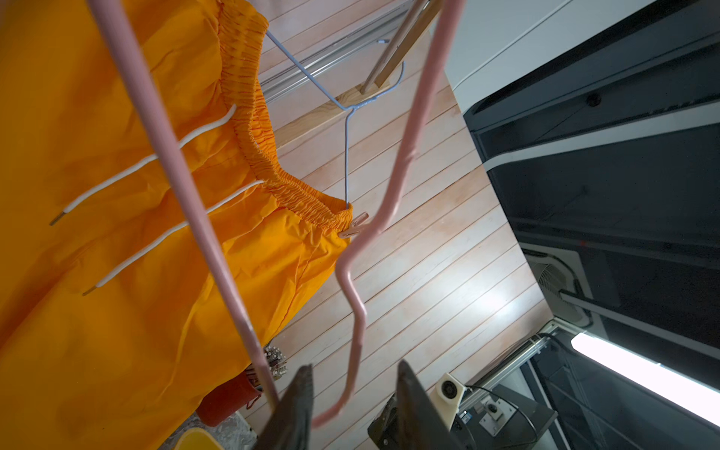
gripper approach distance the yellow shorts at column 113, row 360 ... 14.6 cm
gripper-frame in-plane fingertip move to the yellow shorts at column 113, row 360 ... 29.4 cm left / 18.4 cm down
